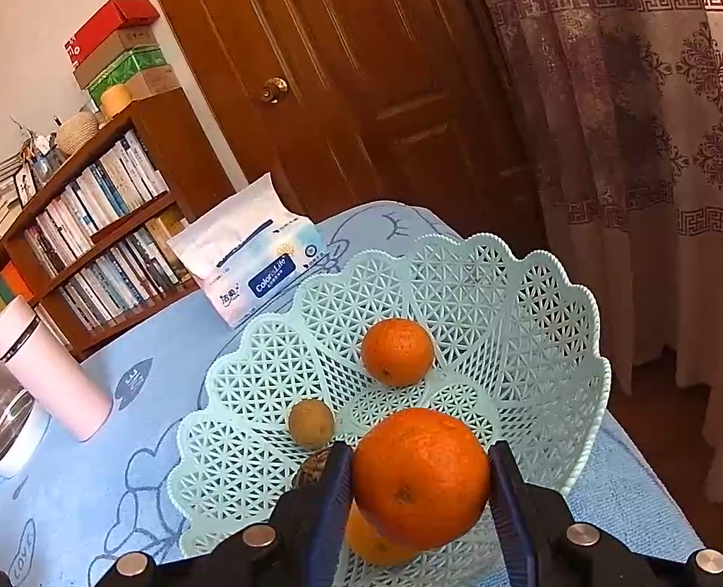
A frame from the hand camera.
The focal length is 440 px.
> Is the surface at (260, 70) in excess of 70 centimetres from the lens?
yes
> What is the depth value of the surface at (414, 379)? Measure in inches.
9.2 inches or so.
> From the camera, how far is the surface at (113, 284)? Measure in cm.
That's 129.8 centimetres.
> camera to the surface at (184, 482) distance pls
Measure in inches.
I'd say 7.5 inches.
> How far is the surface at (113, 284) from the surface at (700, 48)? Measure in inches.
Close to 63.9 inches.
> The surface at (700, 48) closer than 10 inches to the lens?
no
